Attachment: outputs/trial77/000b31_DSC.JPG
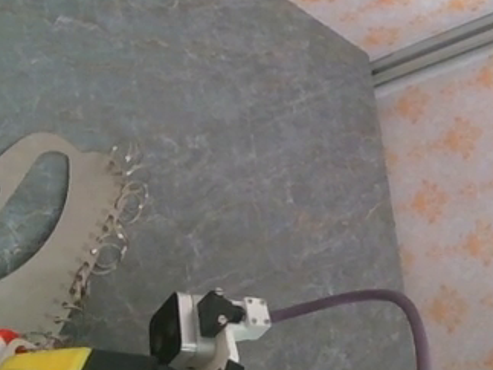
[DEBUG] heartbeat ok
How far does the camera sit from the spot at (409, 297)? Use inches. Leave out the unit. 30.4
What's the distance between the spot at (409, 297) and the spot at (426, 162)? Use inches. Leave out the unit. 7.1
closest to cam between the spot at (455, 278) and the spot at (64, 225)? spot at (64, 225)
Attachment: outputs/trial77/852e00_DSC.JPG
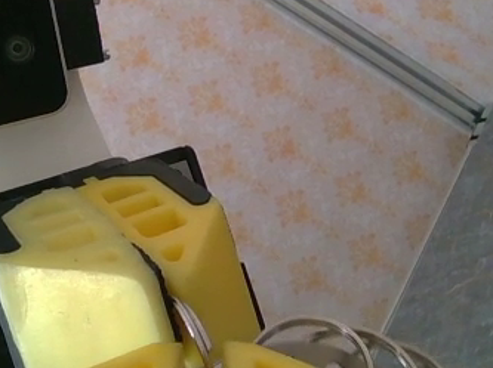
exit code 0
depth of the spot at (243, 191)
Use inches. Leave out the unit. 32.1
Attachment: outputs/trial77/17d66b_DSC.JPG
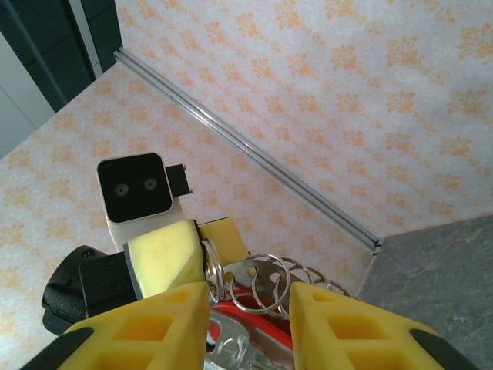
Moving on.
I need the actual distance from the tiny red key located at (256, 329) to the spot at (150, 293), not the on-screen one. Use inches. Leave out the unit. 1.9
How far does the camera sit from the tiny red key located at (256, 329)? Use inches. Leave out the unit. 5.3
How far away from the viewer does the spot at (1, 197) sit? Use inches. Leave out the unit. 27.8
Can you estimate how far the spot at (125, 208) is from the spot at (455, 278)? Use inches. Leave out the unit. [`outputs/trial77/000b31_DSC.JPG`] 18.4
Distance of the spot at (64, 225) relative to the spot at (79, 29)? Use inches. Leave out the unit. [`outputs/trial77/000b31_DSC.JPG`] 5.7
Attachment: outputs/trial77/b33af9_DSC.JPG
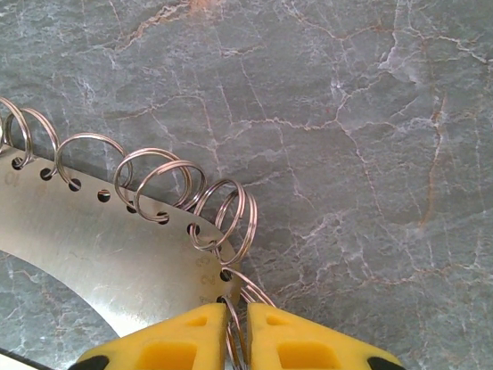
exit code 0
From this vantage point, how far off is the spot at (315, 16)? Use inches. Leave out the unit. 4.5
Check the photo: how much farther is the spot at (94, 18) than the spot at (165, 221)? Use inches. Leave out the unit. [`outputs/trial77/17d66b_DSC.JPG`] 84.3
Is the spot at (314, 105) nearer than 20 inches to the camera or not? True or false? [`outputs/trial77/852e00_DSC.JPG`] False.
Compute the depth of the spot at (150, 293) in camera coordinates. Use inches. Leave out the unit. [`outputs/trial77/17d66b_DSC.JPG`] 4.7
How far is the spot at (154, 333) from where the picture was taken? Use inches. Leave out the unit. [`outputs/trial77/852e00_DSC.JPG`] 3.9
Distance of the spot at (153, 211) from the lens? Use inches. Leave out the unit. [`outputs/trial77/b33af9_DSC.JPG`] 4.4
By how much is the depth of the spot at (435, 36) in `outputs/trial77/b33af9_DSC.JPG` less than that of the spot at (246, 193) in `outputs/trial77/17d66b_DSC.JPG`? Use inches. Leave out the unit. 29.7
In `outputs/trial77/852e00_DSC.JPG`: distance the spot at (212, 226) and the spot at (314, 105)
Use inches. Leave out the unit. 29.3
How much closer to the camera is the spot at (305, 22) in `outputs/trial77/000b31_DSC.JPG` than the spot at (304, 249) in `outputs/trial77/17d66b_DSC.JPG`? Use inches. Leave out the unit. 6.1
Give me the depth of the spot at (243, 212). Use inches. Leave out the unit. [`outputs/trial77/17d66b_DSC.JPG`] 33.4
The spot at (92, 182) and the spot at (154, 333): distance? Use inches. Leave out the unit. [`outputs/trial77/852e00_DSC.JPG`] 2.5
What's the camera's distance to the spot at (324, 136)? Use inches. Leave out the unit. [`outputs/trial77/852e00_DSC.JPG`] 33.4
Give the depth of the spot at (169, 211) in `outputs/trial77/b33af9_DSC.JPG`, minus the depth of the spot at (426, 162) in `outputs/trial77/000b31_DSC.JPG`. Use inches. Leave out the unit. -26.8
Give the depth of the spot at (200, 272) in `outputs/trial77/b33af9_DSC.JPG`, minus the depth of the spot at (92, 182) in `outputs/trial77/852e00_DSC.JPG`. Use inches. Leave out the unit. -1.7
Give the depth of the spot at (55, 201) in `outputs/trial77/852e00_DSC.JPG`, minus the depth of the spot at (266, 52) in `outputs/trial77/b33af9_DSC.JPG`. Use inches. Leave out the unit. 1.0
